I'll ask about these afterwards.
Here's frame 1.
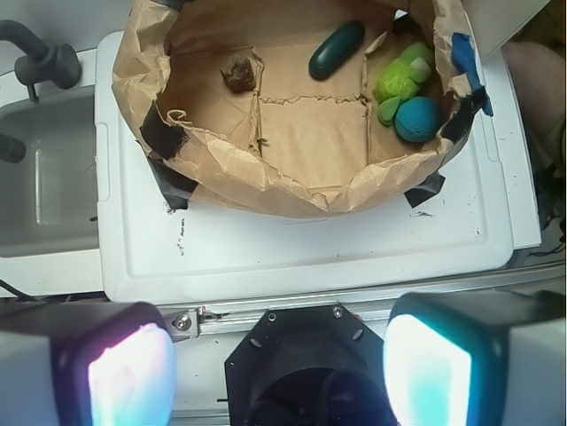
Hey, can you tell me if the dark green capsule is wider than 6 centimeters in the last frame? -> No.
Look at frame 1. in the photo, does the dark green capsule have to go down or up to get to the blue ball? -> down
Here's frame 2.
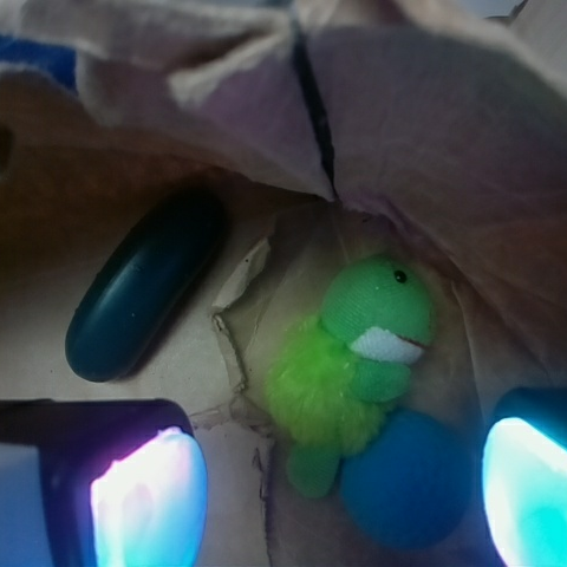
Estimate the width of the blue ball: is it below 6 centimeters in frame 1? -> Yes.
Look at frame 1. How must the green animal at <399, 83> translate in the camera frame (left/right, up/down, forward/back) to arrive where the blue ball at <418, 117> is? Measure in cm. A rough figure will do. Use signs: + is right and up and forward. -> 2, -3, 0
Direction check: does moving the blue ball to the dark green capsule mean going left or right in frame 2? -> left
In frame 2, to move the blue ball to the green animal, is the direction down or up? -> up
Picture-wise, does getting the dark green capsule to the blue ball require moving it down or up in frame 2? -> down
